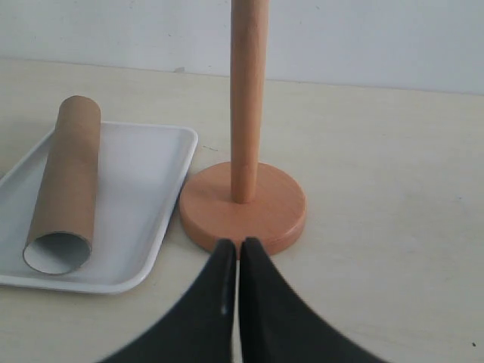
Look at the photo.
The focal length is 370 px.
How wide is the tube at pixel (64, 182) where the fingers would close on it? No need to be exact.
5 cm.
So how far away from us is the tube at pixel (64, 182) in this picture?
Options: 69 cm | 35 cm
35 cm
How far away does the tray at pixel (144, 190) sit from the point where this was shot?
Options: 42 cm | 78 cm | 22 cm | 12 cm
42 cm
